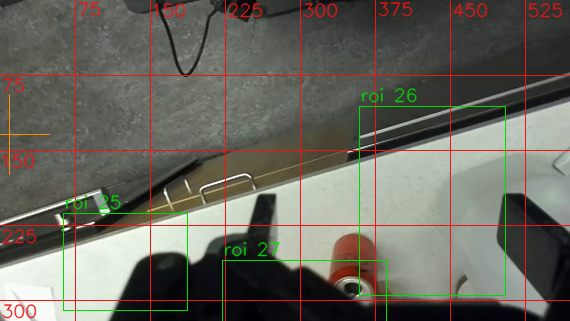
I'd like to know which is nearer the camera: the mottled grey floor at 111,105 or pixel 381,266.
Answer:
Pixel 381,266 is nearer.
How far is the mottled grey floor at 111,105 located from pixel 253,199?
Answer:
Roughly 1.24 meters in a straight line.
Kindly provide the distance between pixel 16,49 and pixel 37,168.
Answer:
0.49 meters
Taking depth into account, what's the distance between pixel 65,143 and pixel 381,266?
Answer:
About 1.56 meters, straight-line.
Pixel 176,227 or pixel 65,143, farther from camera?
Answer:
Probably pixel 65,143.
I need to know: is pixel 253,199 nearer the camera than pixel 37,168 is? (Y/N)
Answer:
Y
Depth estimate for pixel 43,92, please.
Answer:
1.73 meters or so.
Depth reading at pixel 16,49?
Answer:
Looks like 1.71 meters.
